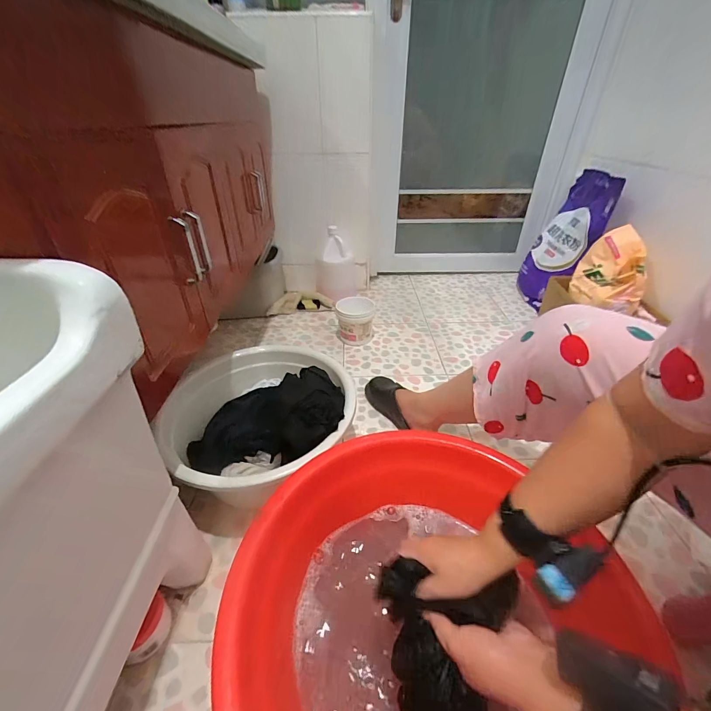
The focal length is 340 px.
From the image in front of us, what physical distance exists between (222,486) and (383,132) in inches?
40.11

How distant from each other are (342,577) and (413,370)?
0.597 metres

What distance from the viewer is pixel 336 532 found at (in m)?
0.574

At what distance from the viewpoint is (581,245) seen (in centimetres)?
115.8

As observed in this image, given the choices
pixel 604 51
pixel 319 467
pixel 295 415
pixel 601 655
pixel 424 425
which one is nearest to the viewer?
pixel 601 655

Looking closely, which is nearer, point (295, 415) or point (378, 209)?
point (295, 415)

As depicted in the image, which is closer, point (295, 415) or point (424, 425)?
point (295, 415)

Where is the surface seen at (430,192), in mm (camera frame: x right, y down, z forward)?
(296, -641, 1332)

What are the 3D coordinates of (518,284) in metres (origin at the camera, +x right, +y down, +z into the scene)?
(0.642, -0.278, 1.335)

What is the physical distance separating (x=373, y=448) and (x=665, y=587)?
0.525 meters

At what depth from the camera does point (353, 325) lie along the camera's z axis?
1.057 m

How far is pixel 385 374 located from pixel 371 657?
25.26 inches

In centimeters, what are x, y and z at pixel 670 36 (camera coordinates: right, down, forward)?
(90.9, -92.2, 98.0)

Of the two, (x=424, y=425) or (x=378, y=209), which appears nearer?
(x=424, y=425)

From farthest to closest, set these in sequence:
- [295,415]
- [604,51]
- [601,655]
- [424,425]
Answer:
[604,51], [424,425], [295,415], [601,655]

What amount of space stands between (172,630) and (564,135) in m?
1.776

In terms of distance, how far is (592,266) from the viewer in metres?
1.021

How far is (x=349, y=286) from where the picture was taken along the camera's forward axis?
1.442 metres

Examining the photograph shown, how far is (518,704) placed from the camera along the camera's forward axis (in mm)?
286

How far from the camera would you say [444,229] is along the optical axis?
4.657ft

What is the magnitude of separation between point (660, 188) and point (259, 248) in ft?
4.143

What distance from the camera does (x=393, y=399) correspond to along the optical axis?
0.813 metres

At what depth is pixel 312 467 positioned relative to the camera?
54.8 centimetres
